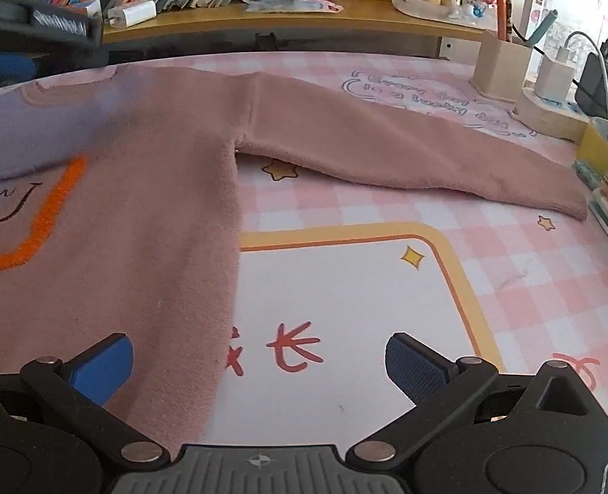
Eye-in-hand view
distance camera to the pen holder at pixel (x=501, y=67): 15 inches.
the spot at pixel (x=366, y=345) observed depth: 7 inches.
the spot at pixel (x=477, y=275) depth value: 9 inches.
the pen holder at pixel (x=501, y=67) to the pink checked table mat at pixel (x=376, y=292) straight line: 13 inches.
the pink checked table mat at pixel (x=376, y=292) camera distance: 8 inches.
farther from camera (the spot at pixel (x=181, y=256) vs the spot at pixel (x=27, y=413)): The spot at pixel (x=181, y=256).
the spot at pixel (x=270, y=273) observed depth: 8 inches.
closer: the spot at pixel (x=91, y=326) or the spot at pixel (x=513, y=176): The spot at pixel (x=91, y=326).
